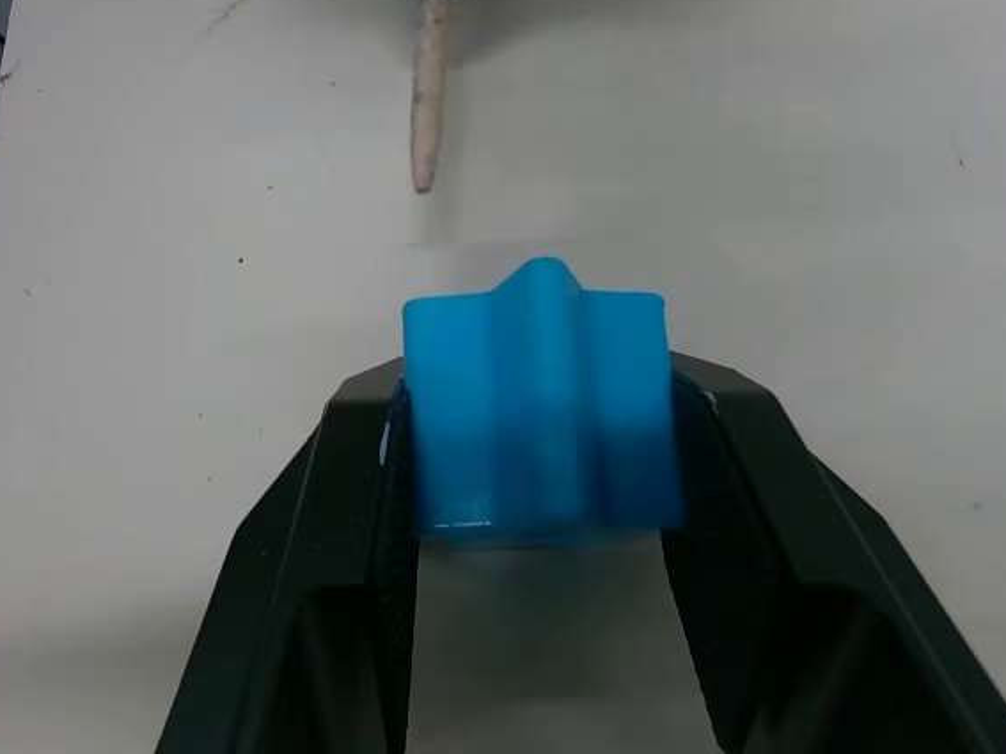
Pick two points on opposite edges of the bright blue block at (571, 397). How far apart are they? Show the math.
True span ≈ 3.0 cm
Endpoints: (412, 410), (671, 389)
Span in pixels = sqrt((671 - 412)^2 + (410 - 389)^2) = 260 px
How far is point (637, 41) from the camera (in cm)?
13.0
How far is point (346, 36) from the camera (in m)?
0.130
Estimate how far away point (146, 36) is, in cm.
13.1
